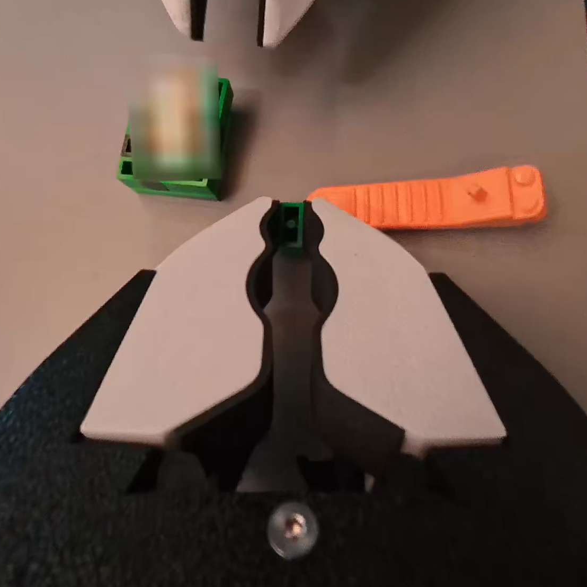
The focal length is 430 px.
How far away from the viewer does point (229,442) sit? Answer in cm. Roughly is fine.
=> Maybe 8 centimetres.
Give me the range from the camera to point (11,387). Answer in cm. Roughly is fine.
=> Roughly 15 centimetres from the viewpoint.
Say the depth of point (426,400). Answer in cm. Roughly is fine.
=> It's 7 centimetres away.
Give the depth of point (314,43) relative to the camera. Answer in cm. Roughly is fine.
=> 15 centimetres, roughly.
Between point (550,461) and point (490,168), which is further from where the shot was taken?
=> Point (490,168), it's more distant.
